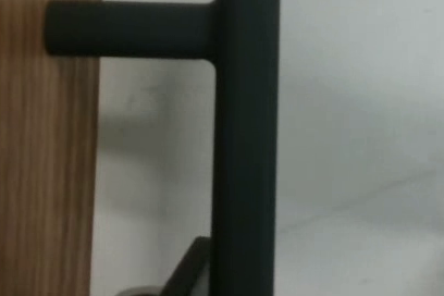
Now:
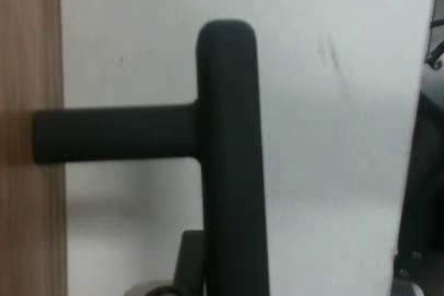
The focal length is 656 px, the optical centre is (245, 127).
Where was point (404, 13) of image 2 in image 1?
out of view
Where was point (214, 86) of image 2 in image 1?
moved
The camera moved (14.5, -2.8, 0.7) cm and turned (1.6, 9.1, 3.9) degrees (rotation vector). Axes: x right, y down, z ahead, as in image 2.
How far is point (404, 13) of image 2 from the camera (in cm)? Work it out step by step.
Same point in image 1: out of view, so can't triangulate
Depth by eye ≈ 25.2 cm
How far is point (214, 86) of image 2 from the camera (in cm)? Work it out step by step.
Same point in image 1: it moved, so can't triangulate
Depth by eye ≈ 12.9 cm
